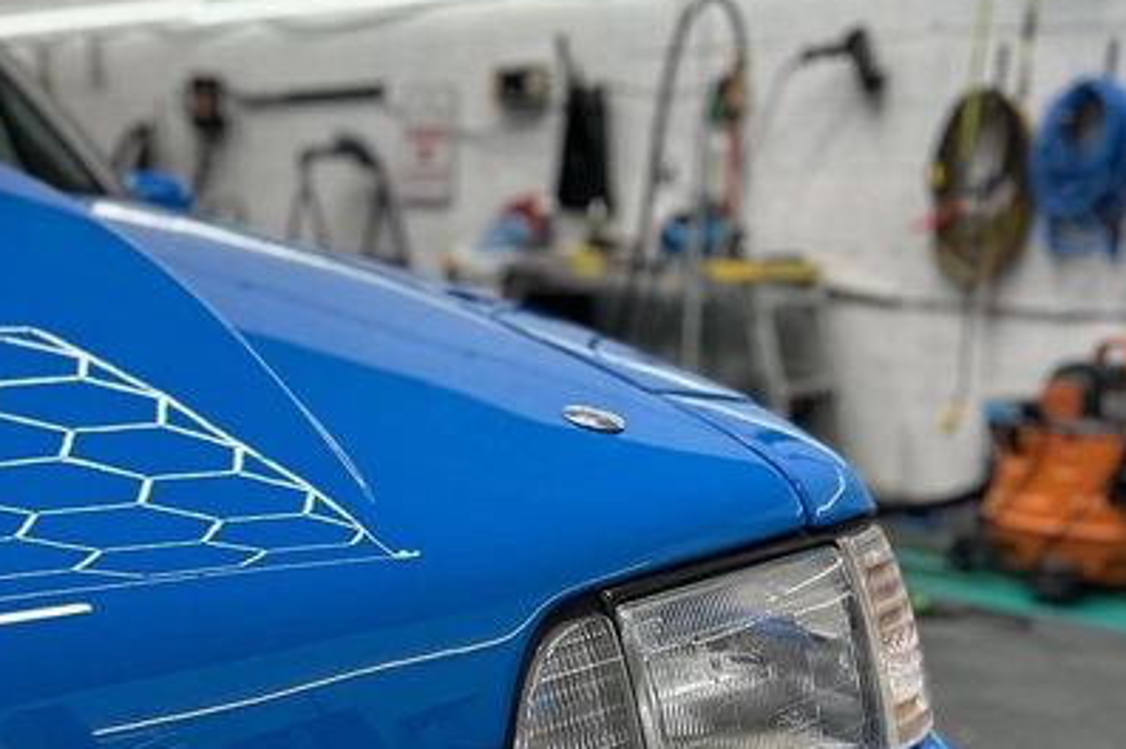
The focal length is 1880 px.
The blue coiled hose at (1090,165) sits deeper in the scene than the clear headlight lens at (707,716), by 3.0 m.
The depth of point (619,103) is 5.5 m.
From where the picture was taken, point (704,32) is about 5.2 m away.
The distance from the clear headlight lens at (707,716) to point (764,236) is 4.0 m.
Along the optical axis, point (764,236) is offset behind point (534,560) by 3.9 m.
